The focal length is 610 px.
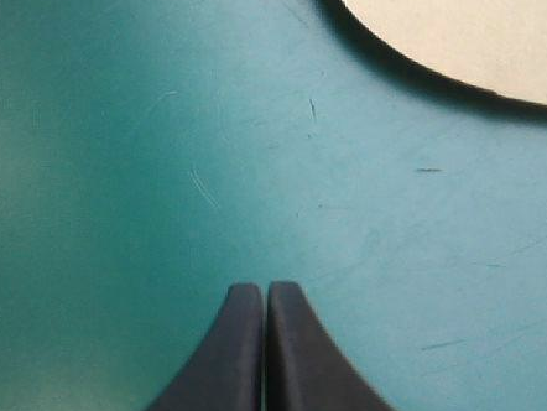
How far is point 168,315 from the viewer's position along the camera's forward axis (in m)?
0.229

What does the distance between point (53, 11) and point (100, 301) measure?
0.133 metres

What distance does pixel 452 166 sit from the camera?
0.235m

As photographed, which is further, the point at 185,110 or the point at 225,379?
the point at 185,110

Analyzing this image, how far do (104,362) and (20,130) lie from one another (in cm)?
10.3

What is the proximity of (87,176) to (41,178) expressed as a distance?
0.063 feet

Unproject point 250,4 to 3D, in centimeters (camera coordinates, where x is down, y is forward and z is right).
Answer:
(-8.8, 26.3, -1.0)

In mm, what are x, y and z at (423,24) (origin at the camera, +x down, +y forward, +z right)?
(-75, 252, 62)

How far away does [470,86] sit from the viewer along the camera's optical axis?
242 millimetres

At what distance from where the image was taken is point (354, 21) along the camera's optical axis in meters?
0.256

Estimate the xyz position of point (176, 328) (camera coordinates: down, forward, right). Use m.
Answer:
(0.045, 0.227, -0.036)

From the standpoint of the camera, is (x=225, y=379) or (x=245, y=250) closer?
(x=225, y=379)

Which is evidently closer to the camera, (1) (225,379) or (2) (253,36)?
(1) (225,379)

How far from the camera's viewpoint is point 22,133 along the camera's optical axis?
255 millimetres

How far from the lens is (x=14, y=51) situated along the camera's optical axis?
26.6 cm

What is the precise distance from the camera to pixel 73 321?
23.1 centimetres

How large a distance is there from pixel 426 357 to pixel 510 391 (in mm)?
29

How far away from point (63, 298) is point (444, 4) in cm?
19.3

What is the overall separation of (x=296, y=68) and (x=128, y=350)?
0.129m

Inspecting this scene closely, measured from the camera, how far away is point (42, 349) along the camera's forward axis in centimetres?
22.9

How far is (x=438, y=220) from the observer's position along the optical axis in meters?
0.230
